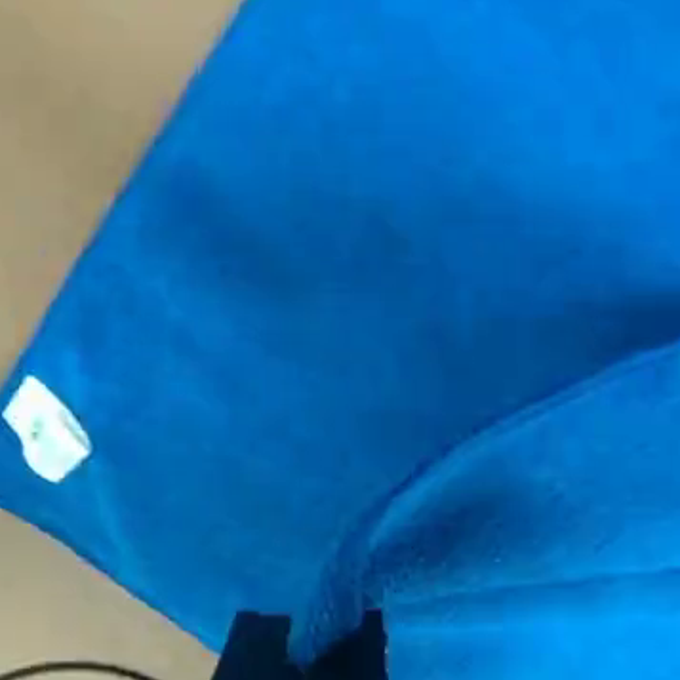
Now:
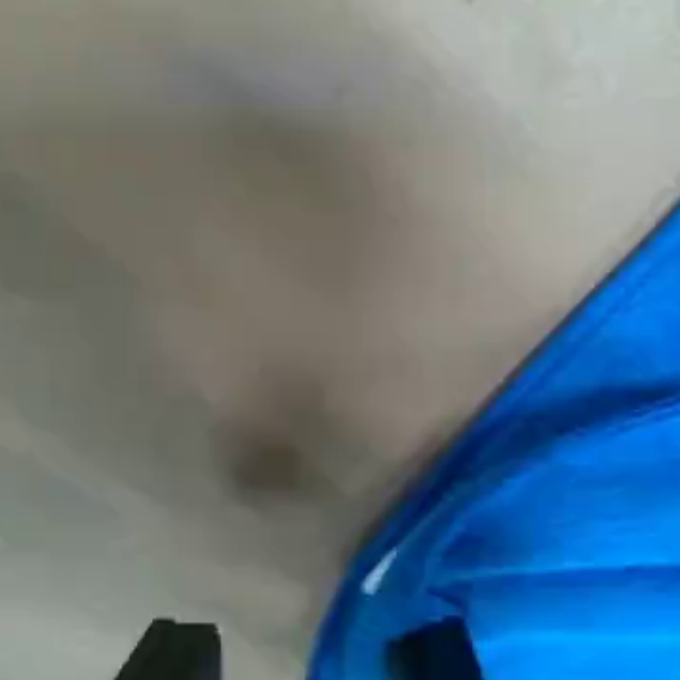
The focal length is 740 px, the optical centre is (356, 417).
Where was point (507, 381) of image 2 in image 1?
[72, 270]
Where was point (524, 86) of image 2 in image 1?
[41, 73]
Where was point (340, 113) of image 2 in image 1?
out of view
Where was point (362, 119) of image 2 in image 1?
out of view
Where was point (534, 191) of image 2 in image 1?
[60, 140]
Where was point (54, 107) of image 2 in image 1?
out of view
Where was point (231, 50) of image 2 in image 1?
out of view
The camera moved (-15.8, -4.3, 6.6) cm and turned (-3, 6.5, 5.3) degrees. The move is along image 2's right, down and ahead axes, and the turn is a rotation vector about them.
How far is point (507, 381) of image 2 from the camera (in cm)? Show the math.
In image 1: (72, 270)
Lens distortion: small
Without the rotation = (72, 270) rotated by (3, -6.5, -5.3) degrees = (-48, 253)
Parallax in x = -48 − 507 = -555 px
Pixels from centre = -48 − 356 = -404 px
Depth = (focal length × move right − pixels from centre × move ahead) ÷ parallax = (740 × (-15.8) − (-404) × 6.6) ÷ (-555) = (-11692 − (-2666.4)) ÷ (-555) = -9025.6 ÷ (-555) = 16.3 cm
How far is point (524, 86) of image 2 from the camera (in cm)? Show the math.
In image 1: (41, 73)
Lens distortion: small
Without the rotation = (41, 73) rotated by (3, -6.5, -5.3) degrees = (-110, 39)
Parallax in x = -110 − 524 = -634 px
Pixels from centre = -110 − 356 = -466 px
Depth = (focal length × move right − pixels from centre × move ahead) ÷ parallax = (740 × (-15.8) − (-466) × 6.6) ÷ (-634) = (-11692 − (-3075.6)) ÷ (-634) = -8616.4 ÷ (-634) = 13.6 cm
